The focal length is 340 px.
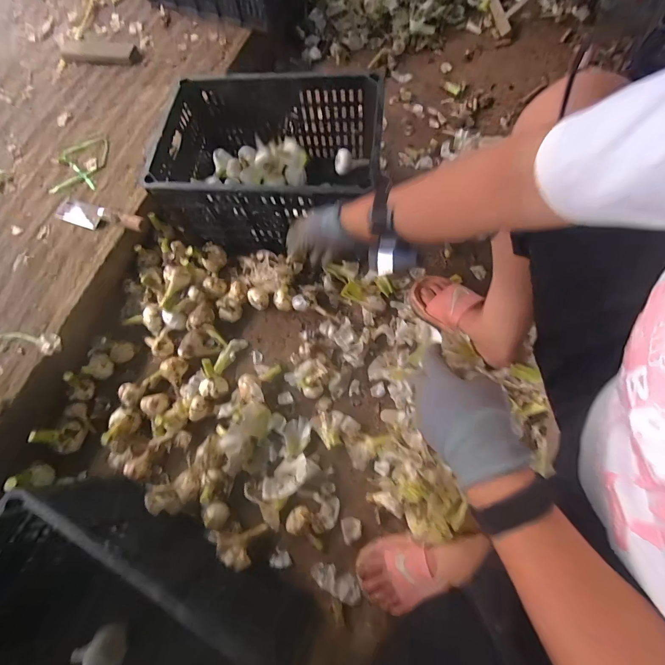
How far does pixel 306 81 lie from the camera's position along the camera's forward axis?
0.697 meters

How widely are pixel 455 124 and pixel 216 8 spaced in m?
0.764

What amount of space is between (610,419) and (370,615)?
0.548 meters

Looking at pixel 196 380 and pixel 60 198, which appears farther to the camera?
pixel 60 198

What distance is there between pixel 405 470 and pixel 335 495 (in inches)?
5.67

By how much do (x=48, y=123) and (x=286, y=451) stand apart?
1.064 m

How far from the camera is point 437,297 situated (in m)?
0.704

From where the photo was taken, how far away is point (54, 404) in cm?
69.9

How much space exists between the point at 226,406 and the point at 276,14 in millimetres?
1034

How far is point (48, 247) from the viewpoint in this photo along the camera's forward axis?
0.754m

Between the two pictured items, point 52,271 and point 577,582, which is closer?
point 577,582

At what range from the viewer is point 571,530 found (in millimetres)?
259

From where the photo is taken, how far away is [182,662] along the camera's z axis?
0.668 m

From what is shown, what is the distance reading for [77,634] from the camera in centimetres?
61.8

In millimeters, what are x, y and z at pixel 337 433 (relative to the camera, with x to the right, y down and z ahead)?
(10, 202, 675)

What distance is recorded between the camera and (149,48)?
0.947 meters

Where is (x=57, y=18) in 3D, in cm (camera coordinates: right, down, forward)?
(-83.7, -95.7, 103.2)

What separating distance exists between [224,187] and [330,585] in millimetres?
731

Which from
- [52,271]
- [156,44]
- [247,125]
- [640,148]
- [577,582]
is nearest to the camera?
[640,148]

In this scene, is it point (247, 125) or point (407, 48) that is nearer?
point (247, 125)

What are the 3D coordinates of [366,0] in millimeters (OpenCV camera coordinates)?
(102, -1004, 1023)

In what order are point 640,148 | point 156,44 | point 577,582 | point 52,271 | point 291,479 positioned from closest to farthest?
point 640,148, point 577,582, point 291,479, point 52,271, point 156,44

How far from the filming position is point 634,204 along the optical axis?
0.228 meters
